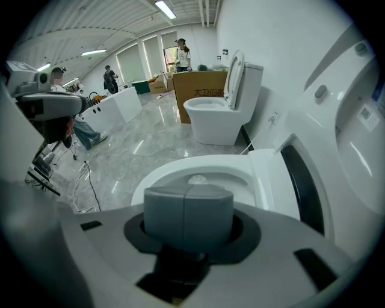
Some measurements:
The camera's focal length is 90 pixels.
**Question:** Find the distance between pixel (165,145) and the cardboard box near (205,93). [inches]
**Answer:** 29.0

**Question:** How far does pixel (162,72) sit from pixel (255,81) in inches?
**Answer:** 175.2

**Question:** which of the cardboard box near (205,93) and pixel (255,81) does the camera see from farther away
**Answer:** cardboard box near (205,93)

**Question:** Which is further into the scene, pixel (165,145) or pixel (162,72)?
**Answer:** pixel (162,72)

